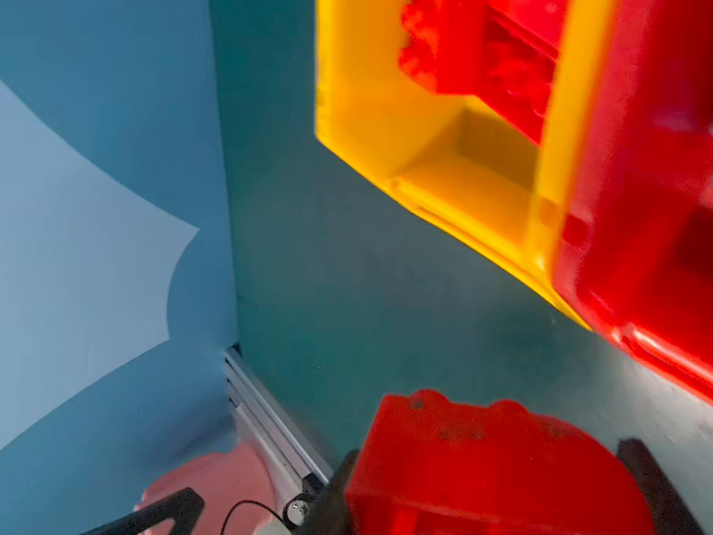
* **depth reading for point 651,502:** 0.07 m.
* **point 24,318 depth (from camera):** 0.56 m.
* **larger camera distance point 136,244 or point 406,343:** Point 136,244.
